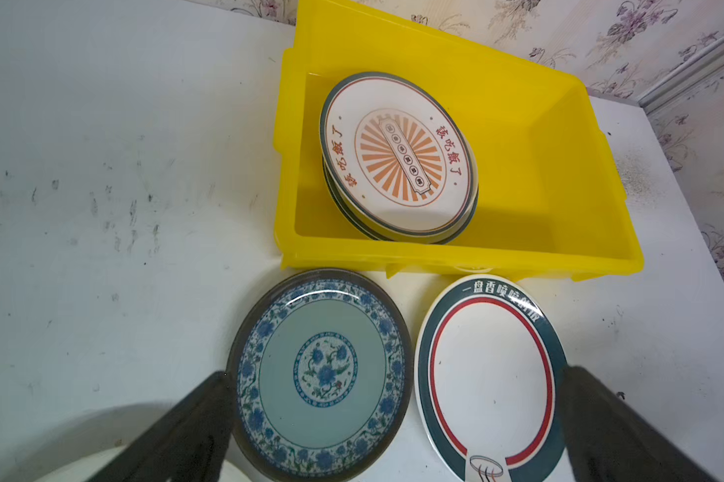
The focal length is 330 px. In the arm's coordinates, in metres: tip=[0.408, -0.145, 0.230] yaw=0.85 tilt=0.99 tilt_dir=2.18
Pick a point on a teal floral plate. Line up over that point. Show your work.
Teal floral plate: at (322, 351)
Spot straight below the gripper: (307, 387)
Offset right in the picture ~ 0.009 m
Offset up in the picture ~ 0.026 m
Picture right, in the arm's axes = (cos(yaw), sin(yaw)) = (cos(0.85), sin(0.85)) = (0.660, 0.751)
Picture up, in the arm's axes = (-sin(yaw), cos(yaw)) = (-0.751, 0.660)
Move = offset right * picture right + offset up * picture up = 0.009 * (0.660, 0.751) + 0.026 * (-0.751, 0.660) = (-0.014, 0.024) m
Target = tip + move = (0.408, -0.145) + (-0.014, 0.024) = (0.394, -0.121) m
Length of the move = sqrt((-0.014)**2 + 0.024**2) = 0.028 m
Lined up before moving (within 0.02 m)? 0.028 >= 0.02, so no
